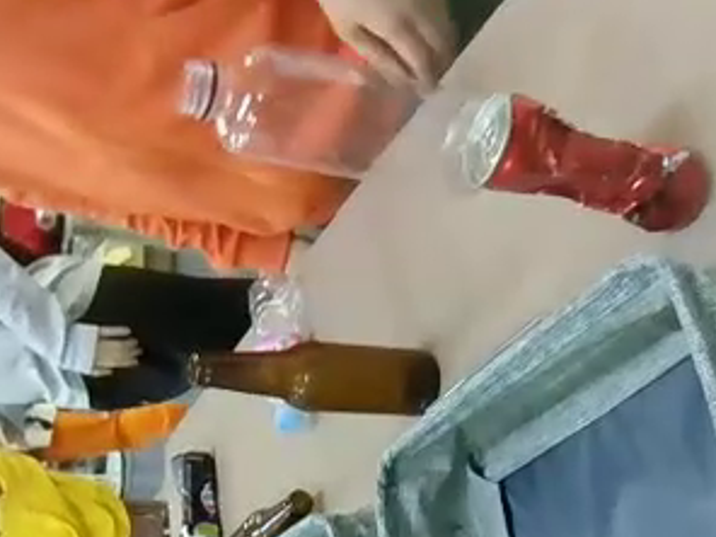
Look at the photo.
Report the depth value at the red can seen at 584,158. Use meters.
It's about 0.436 meters away.
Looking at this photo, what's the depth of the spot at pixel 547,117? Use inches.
The depth is 17.1 inches.
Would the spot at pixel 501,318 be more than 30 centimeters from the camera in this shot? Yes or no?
yes
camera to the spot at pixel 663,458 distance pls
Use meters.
0.450 meters from the camera.
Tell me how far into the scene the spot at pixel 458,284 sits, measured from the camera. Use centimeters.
About 67.3 centimeters.
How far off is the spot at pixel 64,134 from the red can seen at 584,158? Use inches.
Somewhere around 20.4 inches.
